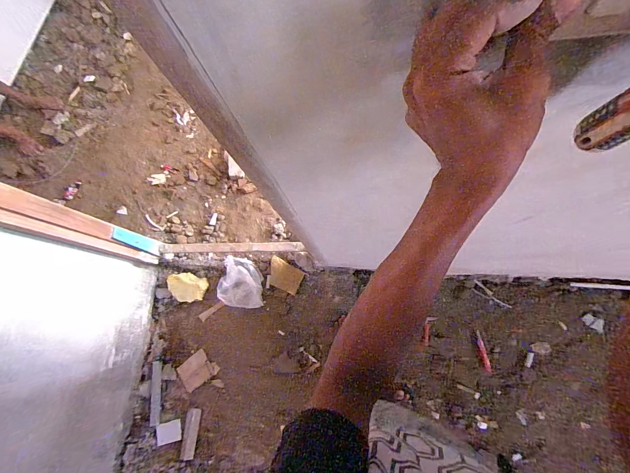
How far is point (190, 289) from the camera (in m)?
1.403
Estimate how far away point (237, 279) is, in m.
1.415
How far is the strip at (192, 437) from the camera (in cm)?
129.0
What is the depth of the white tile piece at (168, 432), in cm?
128.8
